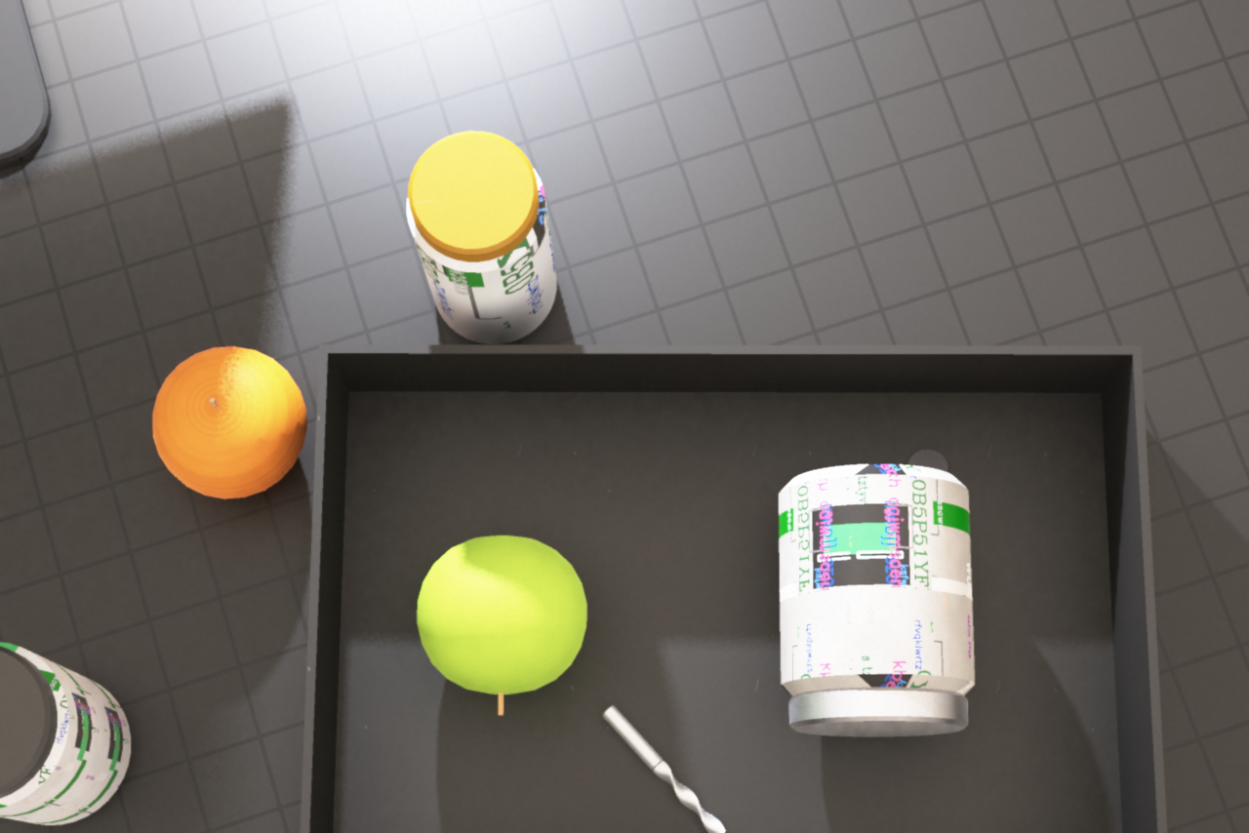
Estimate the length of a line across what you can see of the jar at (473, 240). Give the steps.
Physical size ≈ 5.9 cm
Edge pixels: (420, 258), (546, 216)
Size in the image = √((546 - 420)² + (258 - 216)²) = 133 px
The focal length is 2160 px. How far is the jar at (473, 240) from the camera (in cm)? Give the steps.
Depth = focal length · physical size / size in the image = 2160 · 5.9 / 133 = 95.8 cm
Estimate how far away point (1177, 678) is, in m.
1.04
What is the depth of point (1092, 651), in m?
1.04
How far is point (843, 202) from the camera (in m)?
1.10
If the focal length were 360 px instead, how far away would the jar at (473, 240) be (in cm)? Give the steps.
Depth = focal length · physical size / size in the image = 360 · 5.9 / 133 = 16.0 cm
